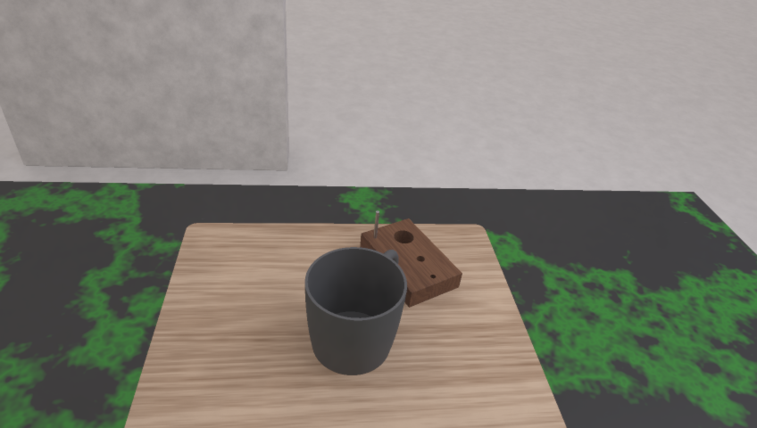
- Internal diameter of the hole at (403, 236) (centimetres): 2.4
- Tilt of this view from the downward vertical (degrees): 53
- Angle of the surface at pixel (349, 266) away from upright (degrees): 2
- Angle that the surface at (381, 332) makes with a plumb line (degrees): 2
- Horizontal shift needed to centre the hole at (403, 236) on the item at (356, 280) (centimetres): 14.8
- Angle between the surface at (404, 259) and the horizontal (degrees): 0
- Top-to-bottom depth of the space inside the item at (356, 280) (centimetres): 8.1
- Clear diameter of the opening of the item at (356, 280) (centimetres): 8.5
